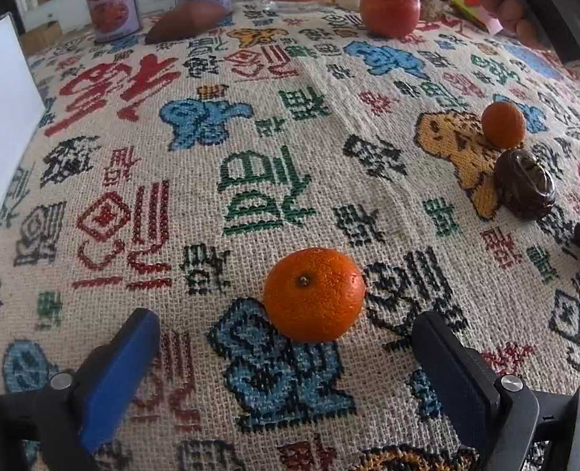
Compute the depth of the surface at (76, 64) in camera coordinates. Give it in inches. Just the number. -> 10.3
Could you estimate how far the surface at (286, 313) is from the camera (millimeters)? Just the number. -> 98
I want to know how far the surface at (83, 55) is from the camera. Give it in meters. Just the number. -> 0.277
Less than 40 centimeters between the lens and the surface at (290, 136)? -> yep
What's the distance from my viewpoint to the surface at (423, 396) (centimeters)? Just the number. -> 9.8
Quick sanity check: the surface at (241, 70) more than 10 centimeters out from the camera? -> yep
